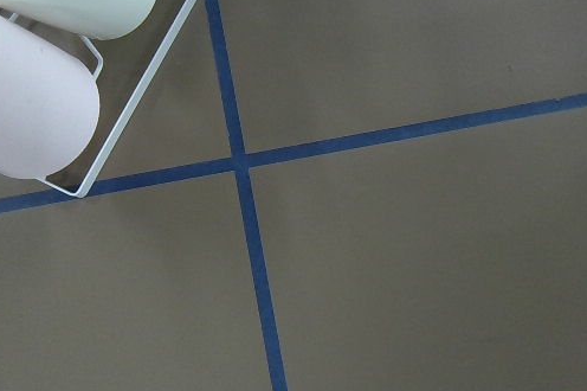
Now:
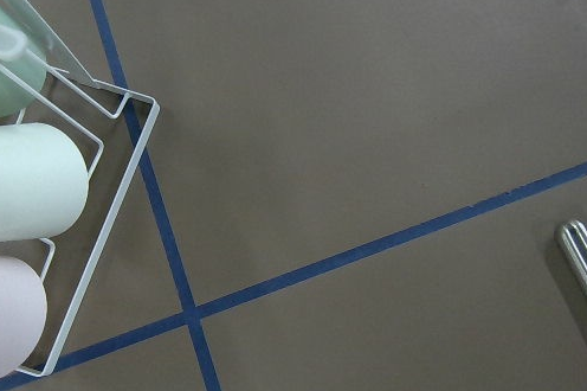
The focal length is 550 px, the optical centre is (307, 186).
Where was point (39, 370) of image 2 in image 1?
[72, 190]
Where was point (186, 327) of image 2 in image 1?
[233, 173]
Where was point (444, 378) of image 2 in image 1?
[495, 270]
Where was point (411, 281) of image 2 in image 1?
[478, 166]
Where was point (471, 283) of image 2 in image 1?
[542, 180]
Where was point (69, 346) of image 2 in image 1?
[106, 172]
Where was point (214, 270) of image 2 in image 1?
[271, 120]
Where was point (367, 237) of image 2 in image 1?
[440, 113]
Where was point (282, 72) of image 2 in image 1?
out of view
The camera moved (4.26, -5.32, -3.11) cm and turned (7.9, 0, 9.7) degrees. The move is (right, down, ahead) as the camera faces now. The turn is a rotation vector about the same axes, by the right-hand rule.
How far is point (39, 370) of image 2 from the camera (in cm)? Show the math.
Match in image 1: (72, 190)
Lens distortion: small
Corrected for the turn = (72, 190) rotated by (-7.9, 0, -9.7) degrees = (79, 306)
Parallax in y = 306 - 370 = -64 px
Pixels from centre = 306 - 186 = 120 px
Depth = (focal length * move down - pixels from centre * move ahead) / parallax = (550 * (-5.32) - 120 * (-3.11)) / (-64) = (-2926 - (-373.2)) / (-64) = -2552.8 / (-64) = 39.9 cm
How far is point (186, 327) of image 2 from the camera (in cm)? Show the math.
Match in image 1: (233, 173)
Lens distortion: small
Corrected for the turn = (233, 173) rotated by (-7.9, 0, -9.7) degrees = (238, 262)
Parallax in y = 262 - 327 = -65 px
Pixels from centre = 262 - 186 = 76 px
Depth = (focal length * move down - pixels from centre * move ahead) / parallax = (550 * (-5.32) - 76 * (-3.11)) / (-65) = (-2926 - (-236.36)) / (-65) = -2689.64 / (-65) = 41.4 cm
